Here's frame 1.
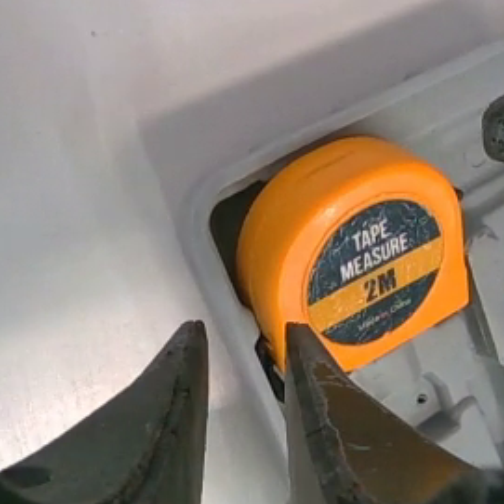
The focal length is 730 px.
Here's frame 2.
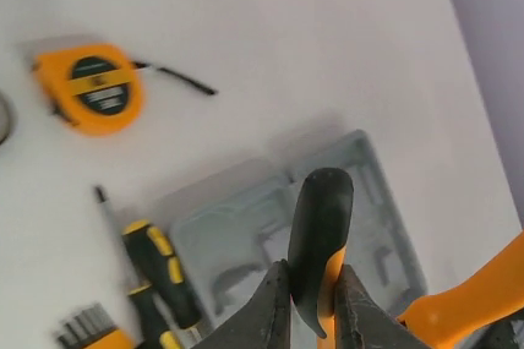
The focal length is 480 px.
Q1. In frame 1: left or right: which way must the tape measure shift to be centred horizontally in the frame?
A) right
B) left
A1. B

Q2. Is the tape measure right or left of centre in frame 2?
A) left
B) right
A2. A

